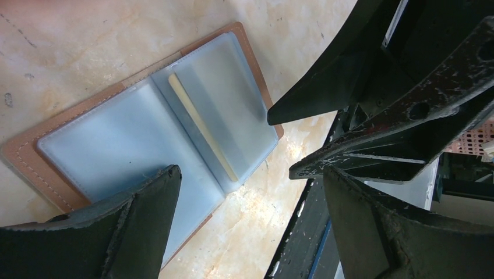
Input: From the wrist camera view, how far is the brown cover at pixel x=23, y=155 from the fingertips, in m?
Output: The gap from the gripper tips to the brown cover is around 0.109 metres.
